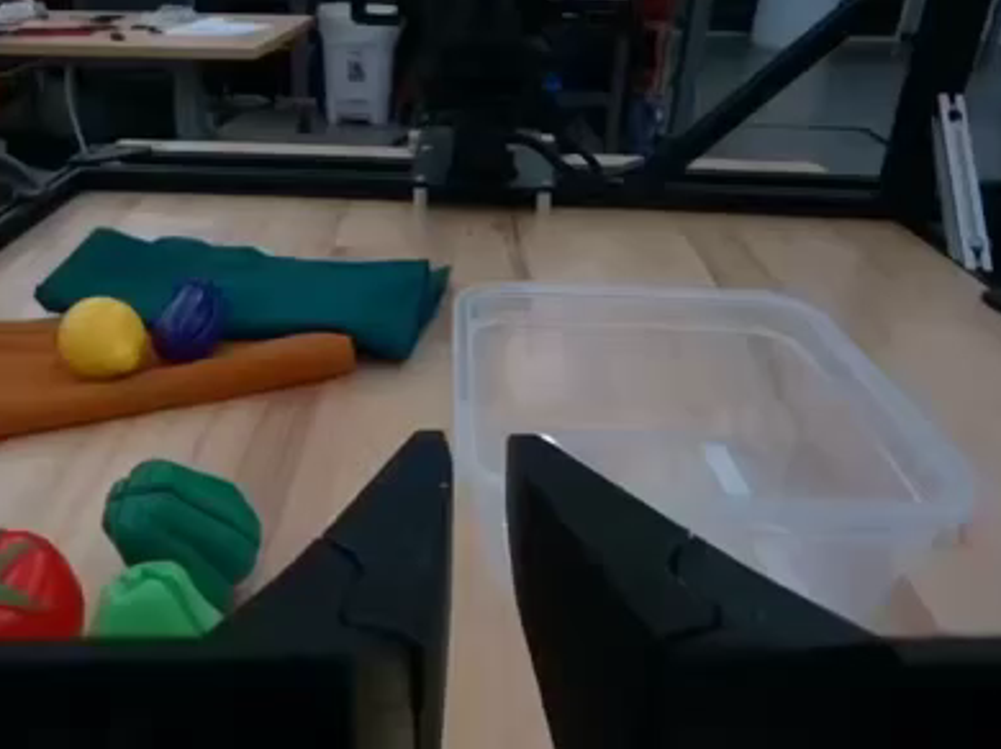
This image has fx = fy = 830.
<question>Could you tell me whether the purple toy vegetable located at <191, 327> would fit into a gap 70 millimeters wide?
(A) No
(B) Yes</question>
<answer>B</answer>
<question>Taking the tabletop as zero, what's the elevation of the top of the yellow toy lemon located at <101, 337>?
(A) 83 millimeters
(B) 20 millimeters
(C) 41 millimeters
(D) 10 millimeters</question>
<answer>C</answer>
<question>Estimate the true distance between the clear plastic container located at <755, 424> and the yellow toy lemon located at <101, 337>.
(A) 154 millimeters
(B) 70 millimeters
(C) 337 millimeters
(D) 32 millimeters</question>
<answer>C</answer>
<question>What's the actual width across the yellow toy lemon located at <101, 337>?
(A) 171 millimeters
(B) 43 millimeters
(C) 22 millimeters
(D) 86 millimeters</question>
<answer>B</answer>
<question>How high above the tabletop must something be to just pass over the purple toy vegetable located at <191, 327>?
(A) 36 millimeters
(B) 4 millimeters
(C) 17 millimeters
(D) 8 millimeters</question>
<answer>A</answer>
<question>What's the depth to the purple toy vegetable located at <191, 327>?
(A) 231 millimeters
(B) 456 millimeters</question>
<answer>B</answer>
